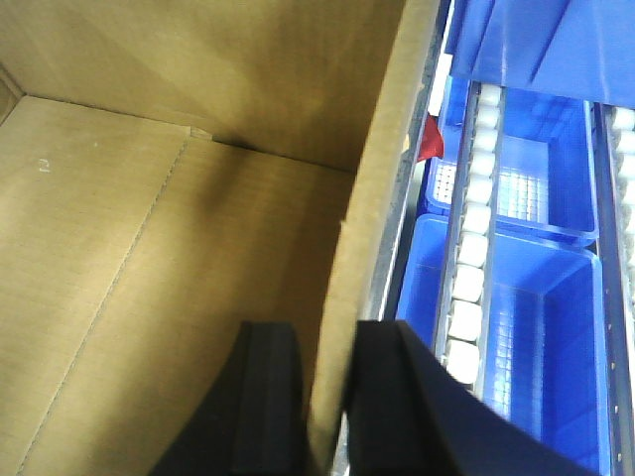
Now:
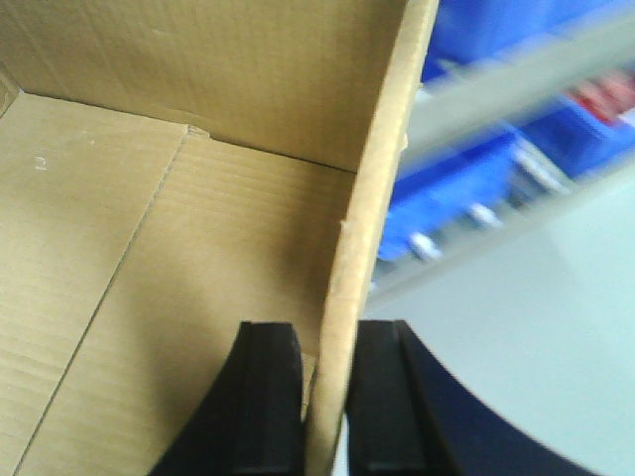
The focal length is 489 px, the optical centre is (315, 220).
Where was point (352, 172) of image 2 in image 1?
[353, 172]
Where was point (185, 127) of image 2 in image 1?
[187, 129]
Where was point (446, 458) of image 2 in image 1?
on the gripper
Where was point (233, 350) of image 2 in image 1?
on the gripper
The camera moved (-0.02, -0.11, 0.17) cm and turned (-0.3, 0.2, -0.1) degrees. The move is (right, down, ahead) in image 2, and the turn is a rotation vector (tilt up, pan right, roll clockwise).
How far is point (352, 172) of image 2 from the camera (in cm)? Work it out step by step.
In image 1: (353, 172)
Lens distortion: small
Corrected for the turn = (353, 172) rotated by (0.3, -0.2, 0.1) degrees = (351, 169)
Shift in y = 169 − 172 = -3 px, too small to triangulate
Depth by eye ≈ 32.4 cm
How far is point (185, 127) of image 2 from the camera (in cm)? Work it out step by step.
In image 1: (187, 129)
Lens distortion: small
Corrected for the turn = (187, 129) rotated by (0.3, -0.2, 0.1) degrees = (185, 126)
Shift in y = 126 − 127 = -1 px, too small to triangulate
Depth by eye ≈ 35.0 cm
